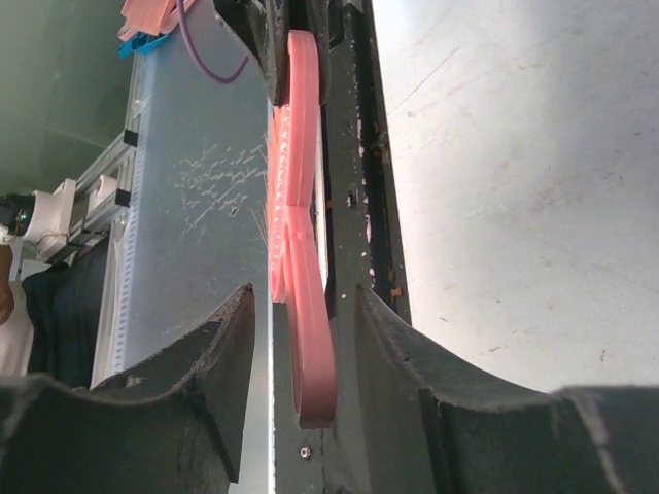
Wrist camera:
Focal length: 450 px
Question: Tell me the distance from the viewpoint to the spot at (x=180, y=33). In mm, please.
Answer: About 775 mm

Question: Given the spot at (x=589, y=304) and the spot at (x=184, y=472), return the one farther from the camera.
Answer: The spot at (x=589, y=304)

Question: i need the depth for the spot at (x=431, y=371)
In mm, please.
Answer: About 86 mm

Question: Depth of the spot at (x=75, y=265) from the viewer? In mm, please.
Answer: About 919 mm

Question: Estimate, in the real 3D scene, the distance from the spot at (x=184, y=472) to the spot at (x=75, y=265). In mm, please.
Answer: About 1003 mm

